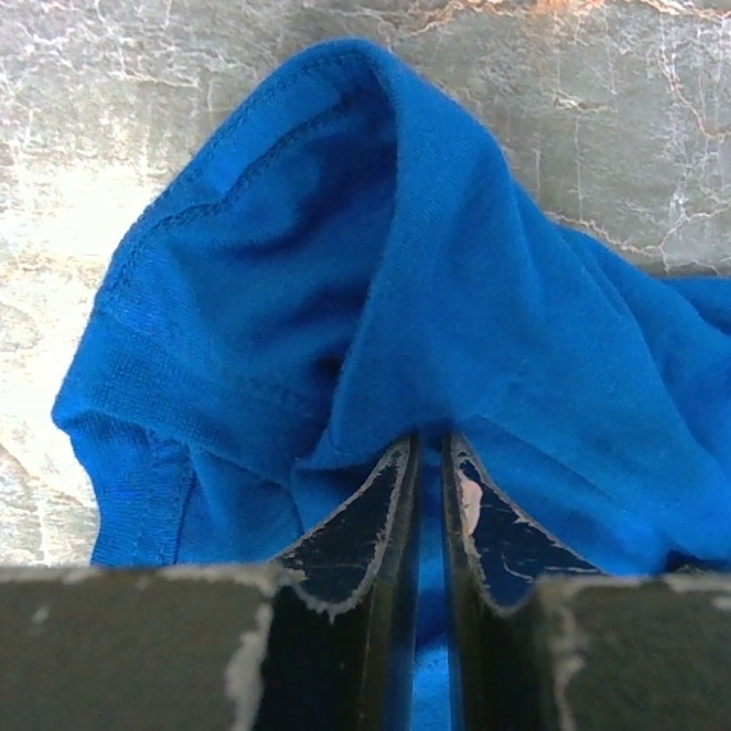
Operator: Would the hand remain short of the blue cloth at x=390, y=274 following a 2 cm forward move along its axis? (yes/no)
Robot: No
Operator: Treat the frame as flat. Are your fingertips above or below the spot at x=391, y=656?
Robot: Above
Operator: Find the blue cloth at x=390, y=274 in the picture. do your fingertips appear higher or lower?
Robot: Lower
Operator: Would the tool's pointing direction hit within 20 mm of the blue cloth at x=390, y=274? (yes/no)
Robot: No
